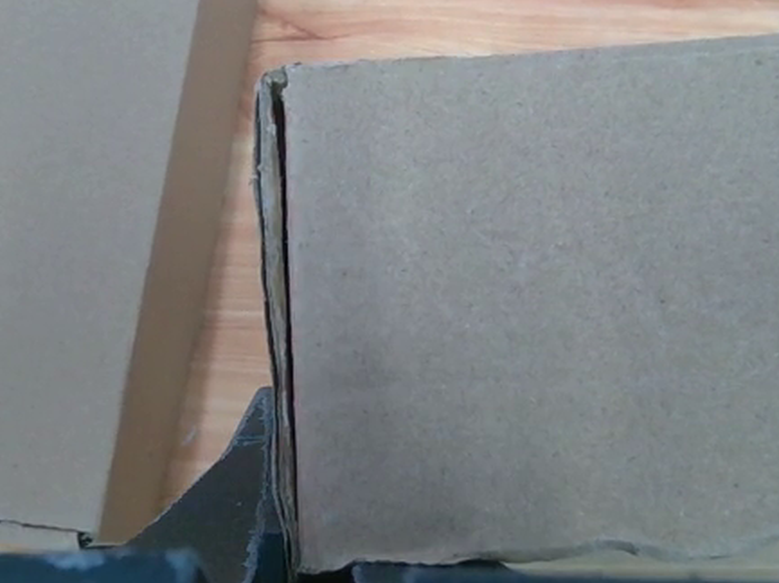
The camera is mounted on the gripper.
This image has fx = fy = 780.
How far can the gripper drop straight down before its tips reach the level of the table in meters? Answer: About 0.115 m.
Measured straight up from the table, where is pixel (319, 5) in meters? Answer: About 0.000 m.
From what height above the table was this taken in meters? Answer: About 0.264 m.
